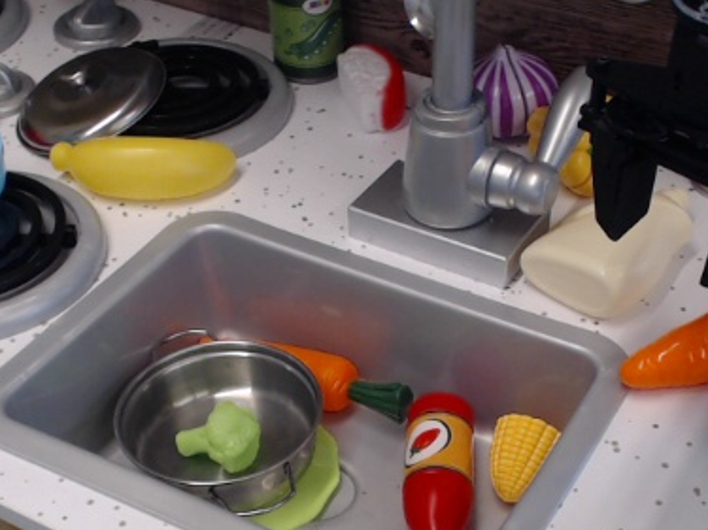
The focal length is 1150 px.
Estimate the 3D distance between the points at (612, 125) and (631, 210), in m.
0.051
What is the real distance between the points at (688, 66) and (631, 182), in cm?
6.9
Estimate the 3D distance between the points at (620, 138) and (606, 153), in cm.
0.9
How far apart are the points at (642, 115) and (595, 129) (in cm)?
2.2
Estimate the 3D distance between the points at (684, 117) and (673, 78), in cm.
1.5
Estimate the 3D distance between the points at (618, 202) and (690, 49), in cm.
7.9
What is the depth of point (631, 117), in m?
0.448
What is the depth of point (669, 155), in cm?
44.4
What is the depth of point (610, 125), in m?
0.444
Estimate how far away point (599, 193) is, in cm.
46.6
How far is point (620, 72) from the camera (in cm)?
44.2
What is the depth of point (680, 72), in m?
0.411
